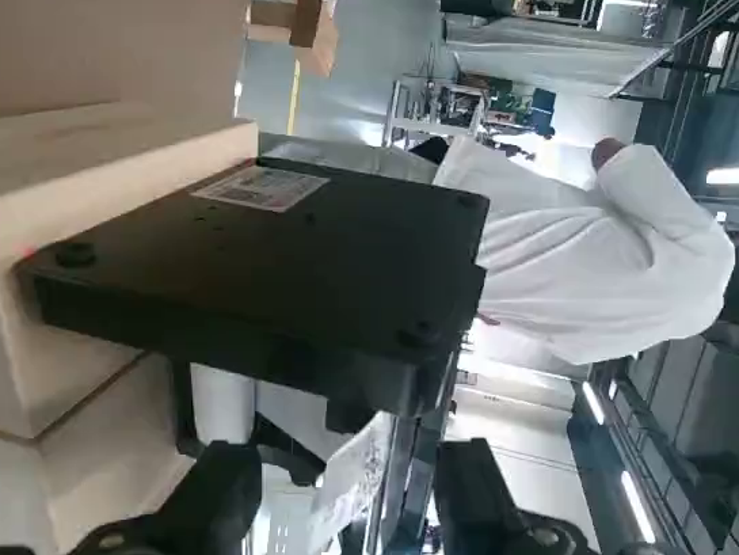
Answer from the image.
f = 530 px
The label seen at <351, 482> or the spot at pixel <556, 487>, which one's closer? Reply in plain English.
The label seen at <351, 482>, by the look of it.
What's the depth to the spot at pixel <666, 396>? A rough figure will do. Reply in plain English.
Around 17 feet.
